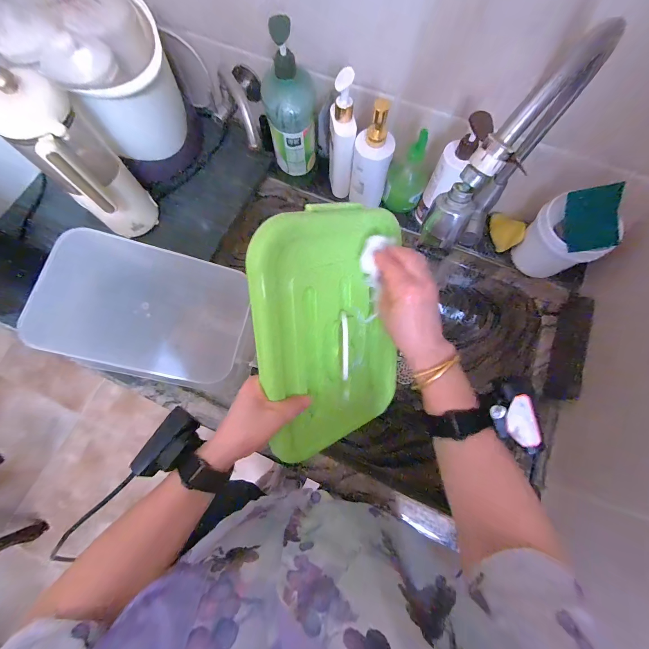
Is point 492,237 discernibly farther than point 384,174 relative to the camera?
Yes

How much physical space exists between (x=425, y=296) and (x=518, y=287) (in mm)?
448

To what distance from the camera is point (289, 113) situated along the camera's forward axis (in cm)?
49.9

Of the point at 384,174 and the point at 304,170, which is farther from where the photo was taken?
the point at 304,170

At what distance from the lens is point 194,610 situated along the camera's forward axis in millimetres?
187

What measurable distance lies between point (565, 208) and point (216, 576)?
68.6 cm

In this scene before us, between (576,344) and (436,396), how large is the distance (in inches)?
17.29

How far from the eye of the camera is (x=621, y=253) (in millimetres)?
517

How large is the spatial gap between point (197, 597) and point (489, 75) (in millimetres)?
717

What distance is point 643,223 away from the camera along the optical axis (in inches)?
19.30

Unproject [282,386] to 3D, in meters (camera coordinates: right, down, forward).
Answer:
(-0.048, 0.070, 0.321)

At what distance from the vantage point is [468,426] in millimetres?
279

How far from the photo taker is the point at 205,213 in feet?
2.277

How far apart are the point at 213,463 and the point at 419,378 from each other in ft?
0.763

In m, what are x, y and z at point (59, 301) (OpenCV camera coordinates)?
(-0.378, -0.032, 0.402)

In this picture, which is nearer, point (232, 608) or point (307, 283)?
point (232, 608)

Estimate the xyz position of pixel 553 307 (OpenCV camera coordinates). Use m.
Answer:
(0.489, -0.035, 0.601)

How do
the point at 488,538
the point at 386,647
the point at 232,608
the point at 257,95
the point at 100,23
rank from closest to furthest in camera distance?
1. the point at 386,647
2. the point at 232,608
3. the point at 488,538
4. the point at 100,23
5. the point at 257,95

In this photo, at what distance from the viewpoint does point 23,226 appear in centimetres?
64.0

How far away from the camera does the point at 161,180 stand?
23.75 inches

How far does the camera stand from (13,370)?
59.21 inches

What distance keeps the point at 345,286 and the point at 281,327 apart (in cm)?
9.7

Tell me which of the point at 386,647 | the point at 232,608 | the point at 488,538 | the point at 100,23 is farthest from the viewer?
the point at 100,23
